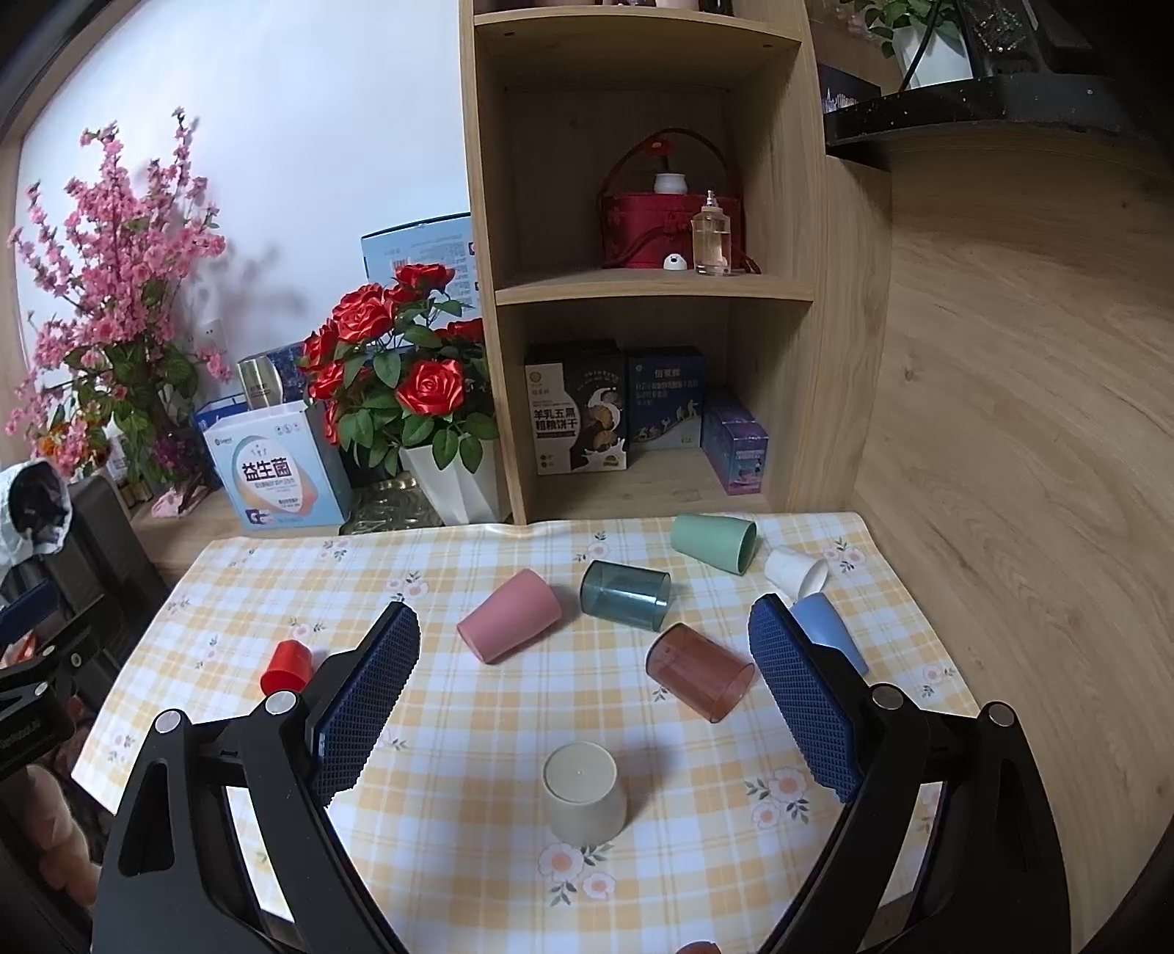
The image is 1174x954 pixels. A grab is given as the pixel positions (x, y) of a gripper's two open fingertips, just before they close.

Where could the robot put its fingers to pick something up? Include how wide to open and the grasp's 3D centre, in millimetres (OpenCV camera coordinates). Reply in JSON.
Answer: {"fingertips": [[531, 797], [635, 783]], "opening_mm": 77, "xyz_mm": [3, 222, 279]}

